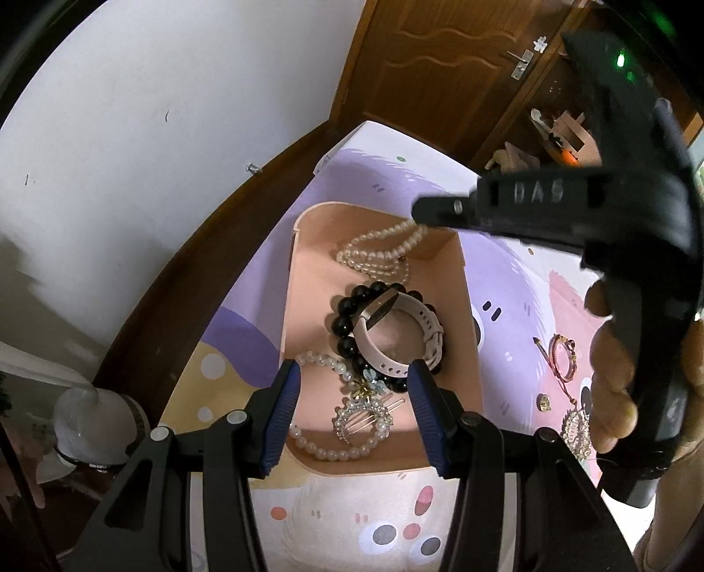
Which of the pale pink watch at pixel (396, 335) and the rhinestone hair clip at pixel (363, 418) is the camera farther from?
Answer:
The pale pink watch.
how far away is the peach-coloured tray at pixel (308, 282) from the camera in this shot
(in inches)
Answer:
8.1 in.
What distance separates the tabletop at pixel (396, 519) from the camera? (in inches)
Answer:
5.7 in.
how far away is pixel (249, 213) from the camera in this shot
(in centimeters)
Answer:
101.5 cm.
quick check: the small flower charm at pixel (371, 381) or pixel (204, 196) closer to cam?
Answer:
The small flower charm at pixel (371, 381).
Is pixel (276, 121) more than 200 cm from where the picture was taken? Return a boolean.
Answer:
False
